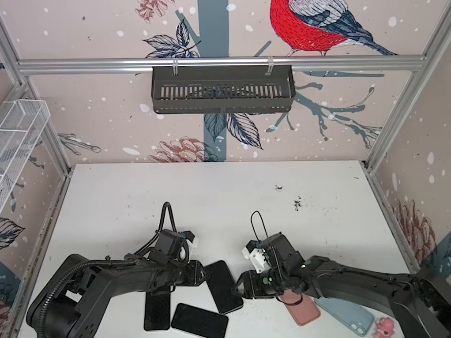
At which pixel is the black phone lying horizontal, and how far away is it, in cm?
(209, 325), 84.8 cm
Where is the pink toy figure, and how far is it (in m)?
(384, 334), 0.813 m
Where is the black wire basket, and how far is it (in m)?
(174, 90), 0.958 m
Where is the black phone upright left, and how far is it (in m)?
(157, 306), 0.880 m
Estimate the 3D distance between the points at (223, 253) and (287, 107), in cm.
47.4
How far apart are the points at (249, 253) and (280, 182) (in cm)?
42.4
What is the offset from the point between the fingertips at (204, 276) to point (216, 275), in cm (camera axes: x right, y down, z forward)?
3.6, -0.2, 0.4
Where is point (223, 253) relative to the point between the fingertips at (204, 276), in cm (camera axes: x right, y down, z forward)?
5.9, -5.9, 5.2
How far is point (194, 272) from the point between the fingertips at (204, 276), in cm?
11.0
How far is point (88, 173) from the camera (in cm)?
123.9
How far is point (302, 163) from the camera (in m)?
1.24
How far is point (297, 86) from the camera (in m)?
1.03
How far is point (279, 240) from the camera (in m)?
0.73
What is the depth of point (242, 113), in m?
1.12
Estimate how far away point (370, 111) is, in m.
1.08
